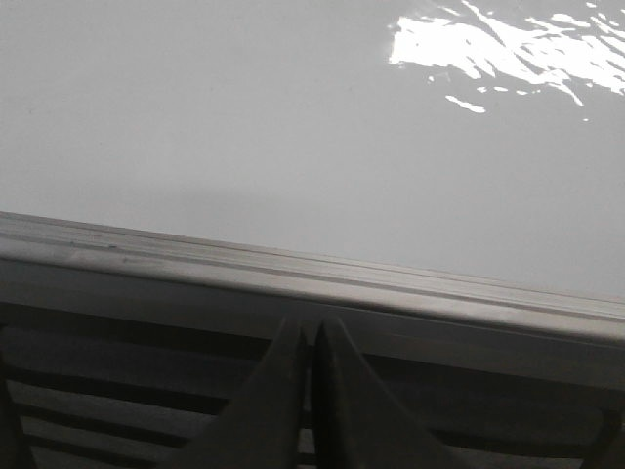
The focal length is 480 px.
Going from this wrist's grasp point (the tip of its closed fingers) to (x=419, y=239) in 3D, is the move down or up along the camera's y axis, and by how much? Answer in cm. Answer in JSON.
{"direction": "up", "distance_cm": 2.2}

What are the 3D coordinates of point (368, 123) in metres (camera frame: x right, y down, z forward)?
(0.025, -0.042, 0.220)

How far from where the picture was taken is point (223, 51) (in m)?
0.224

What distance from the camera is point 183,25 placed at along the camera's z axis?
22.5 centimetres

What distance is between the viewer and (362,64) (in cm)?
22.2

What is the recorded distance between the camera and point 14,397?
354 mm

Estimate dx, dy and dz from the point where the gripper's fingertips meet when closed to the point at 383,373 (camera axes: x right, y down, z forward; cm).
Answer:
(3.8, 5.2, 14.4)

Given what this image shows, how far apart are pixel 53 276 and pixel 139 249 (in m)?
0.042

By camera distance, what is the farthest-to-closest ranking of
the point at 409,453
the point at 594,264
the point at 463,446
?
the point at 463,446, the point at 594,264, the point at 409,453

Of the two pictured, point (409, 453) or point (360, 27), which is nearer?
point (409, 453)

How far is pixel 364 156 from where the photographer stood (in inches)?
8.60

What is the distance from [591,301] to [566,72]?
0.102 meters

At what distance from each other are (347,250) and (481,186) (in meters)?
0.067

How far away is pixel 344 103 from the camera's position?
221 mm

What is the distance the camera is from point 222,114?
0.727ft

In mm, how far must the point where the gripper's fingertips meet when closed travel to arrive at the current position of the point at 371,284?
100

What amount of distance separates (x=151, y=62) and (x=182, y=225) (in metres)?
0.077

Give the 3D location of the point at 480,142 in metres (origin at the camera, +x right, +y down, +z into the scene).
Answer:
(0.075, -0.033, 0.217)

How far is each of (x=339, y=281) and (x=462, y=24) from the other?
0.426ft

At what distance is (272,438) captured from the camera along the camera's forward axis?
2.64 inches

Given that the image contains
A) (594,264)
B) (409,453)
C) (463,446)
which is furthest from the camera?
(463,446)

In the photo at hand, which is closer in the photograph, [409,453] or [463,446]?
[409,453]

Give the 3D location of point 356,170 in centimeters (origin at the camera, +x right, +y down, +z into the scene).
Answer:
(2.0, -2.0, 21.8)

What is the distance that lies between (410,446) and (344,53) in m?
0.189

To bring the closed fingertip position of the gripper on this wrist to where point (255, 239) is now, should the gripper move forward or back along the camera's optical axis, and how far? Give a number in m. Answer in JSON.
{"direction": "forward", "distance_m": 0.100}

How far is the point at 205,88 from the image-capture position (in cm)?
22.2

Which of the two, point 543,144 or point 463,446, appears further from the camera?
point 463,446
